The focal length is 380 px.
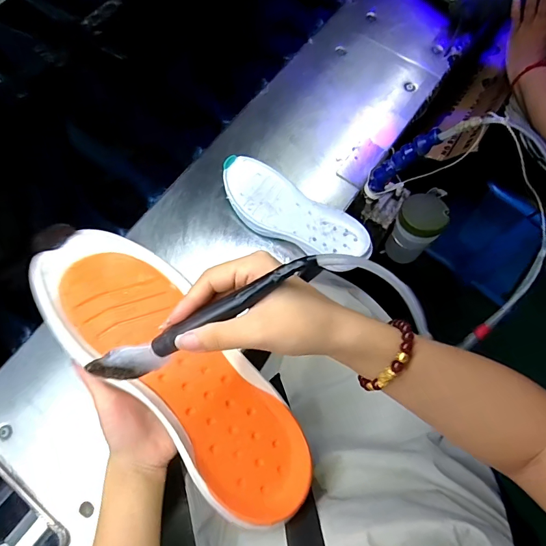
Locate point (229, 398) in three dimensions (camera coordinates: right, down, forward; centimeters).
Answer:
(-4.0, 11.6, 35.3)

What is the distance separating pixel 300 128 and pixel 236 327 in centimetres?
43.8

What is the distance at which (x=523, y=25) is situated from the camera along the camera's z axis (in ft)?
1.938

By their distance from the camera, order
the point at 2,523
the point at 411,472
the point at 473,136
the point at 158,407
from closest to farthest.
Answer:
the point at 158,407 < the point at 411,472 < the point at 2,523 < the point at 473,136

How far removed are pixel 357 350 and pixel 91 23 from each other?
0.747m

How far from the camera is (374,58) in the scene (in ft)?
2.044

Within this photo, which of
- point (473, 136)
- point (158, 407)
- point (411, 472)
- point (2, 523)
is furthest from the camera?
point (473, 136)

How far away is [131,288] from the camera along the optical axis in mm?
356

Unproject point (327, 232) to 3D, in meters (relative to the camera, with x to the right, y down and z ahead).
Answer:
(0.073, -0.054, 0.508)

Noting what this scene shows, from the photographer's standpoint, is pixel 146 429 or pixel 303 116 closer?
pixel 146 429

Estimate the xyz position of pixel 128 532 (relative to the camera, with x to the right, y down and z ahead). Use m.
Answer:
(-0.112, 0.201, 0.294)

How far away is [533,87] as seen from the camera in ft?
1.906

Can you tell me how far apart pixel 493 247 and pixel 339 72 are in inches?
23.98

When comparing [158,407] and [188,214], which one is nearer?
[158,407]

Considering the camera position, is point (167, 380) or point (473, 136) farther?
point (473, 136)

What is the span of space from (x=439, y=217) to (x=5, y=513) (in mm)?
722

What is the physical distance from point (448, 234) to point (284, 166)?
2.117 feet

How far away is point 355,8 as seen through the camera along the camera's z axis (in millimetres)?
642

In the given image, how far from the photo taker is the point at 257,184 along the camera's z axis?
20.69 inches

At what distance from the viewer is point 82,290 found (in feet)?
1.097

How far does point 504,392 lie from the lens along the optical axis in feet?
0.851

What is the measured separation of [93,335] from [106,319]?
0.057ft

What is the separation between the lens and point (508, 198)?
2.597 ft
